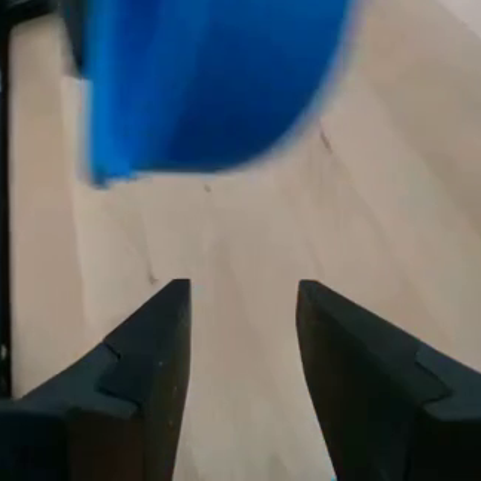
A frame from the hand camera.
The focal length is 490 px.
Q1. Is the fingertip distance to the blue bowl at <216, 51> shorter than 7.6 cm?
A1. yes

